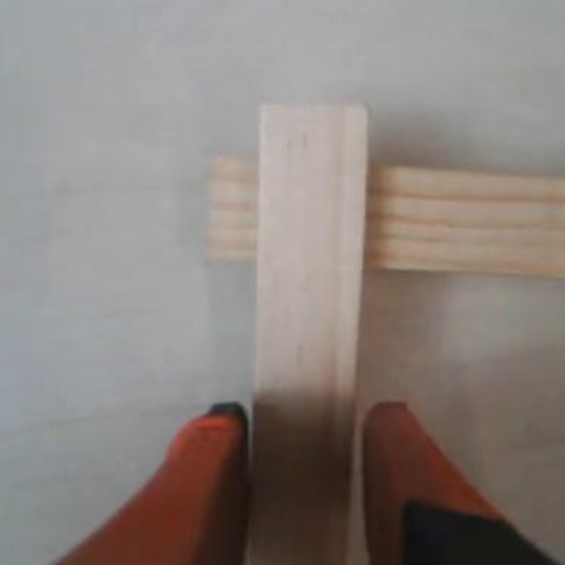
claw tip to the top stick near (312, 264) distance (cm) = 3
